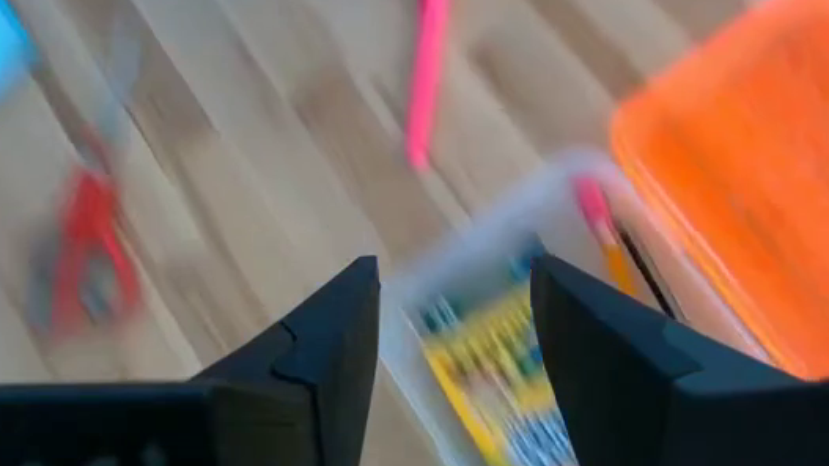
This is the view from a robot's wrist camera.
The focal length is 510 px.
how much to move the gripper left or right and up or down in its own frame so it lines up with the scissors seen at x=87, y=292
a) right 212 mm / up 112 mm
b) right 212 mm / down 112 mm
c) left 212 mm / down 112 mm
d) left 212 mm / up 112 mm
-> c
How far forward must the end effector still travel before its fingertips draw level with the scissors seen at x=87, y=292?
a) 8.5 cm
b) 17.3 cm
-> b
